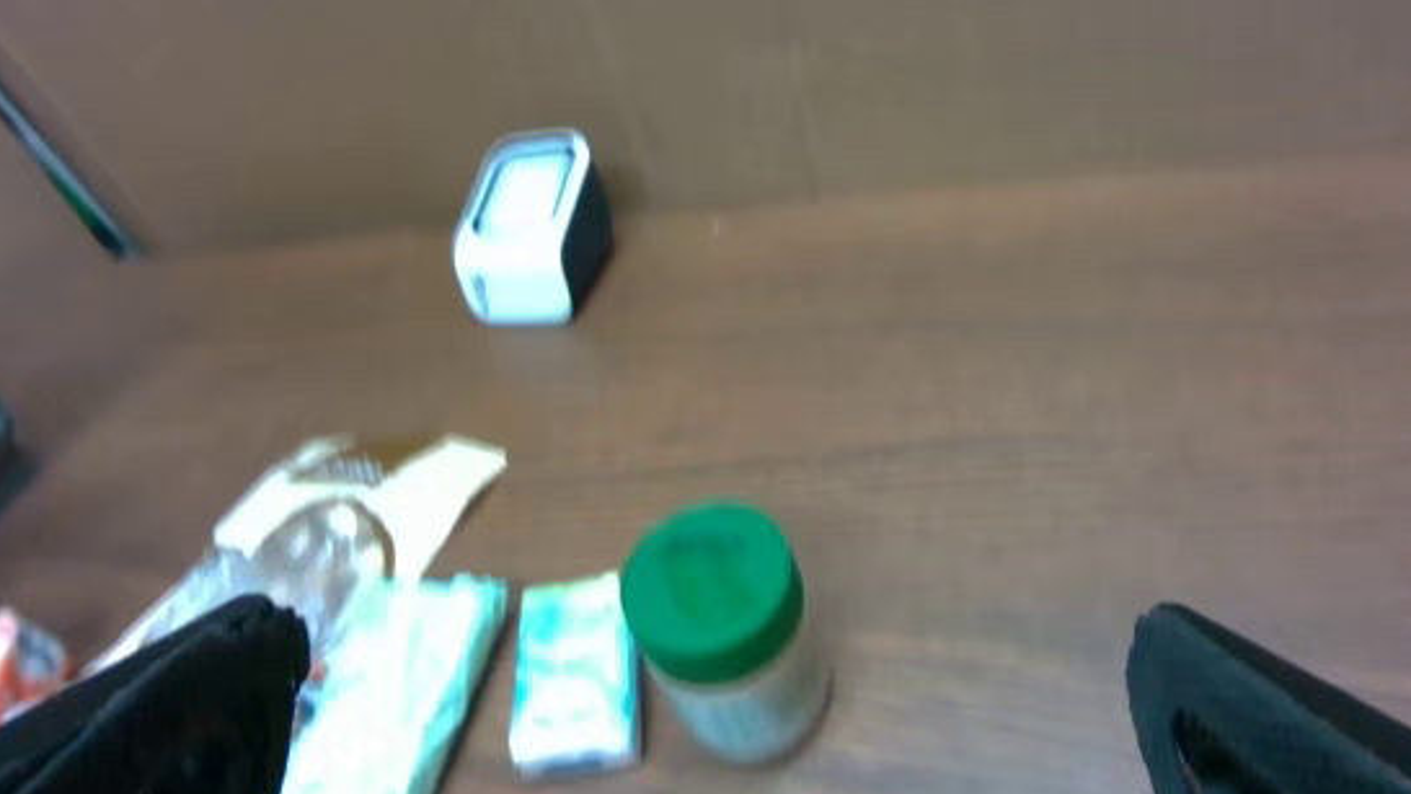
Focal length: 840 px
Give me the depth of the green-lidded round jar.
~30.4 cm
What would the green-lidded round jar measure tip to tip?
~10.0 cm
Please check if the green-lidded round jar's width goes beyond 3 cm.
Yes
